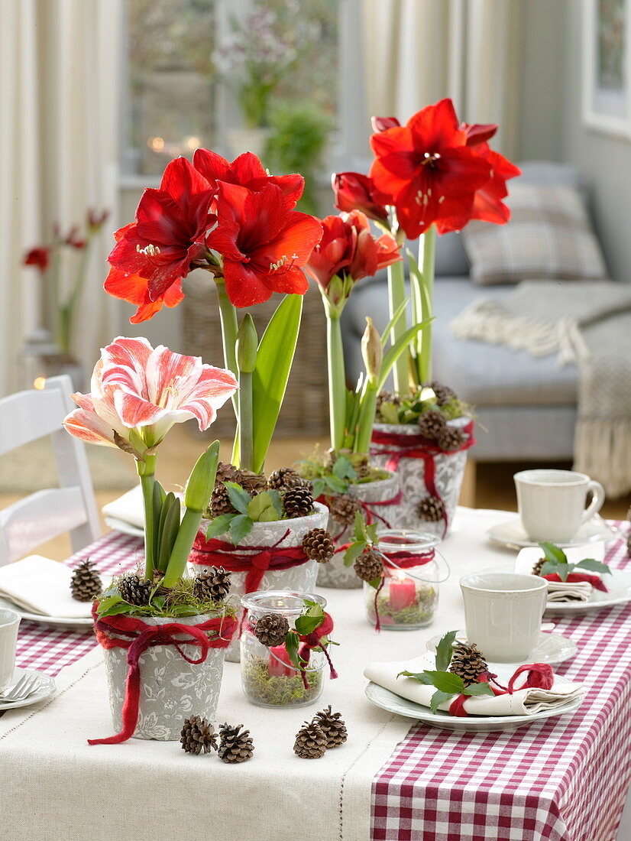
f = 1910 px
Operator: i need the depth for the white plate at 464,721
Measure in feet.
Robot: approximately 5.8 feet
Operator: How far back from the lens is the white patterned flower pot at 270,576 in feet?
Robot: approximately 6.4 feet
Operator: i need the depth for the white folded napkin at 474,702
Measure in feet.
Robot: approximately 5.9 feet
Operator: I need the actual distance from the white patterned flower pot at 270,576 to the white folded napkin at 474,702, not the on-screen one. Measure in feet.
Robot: approximately 0.9 feet
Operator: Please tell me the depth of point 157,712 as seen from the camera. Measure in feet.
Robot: approximately 5.8 feet
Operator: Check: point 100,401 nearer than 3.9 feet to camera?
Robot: no
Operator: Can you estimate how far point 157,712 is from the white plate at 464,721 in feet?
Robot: approximately 0.9 feet
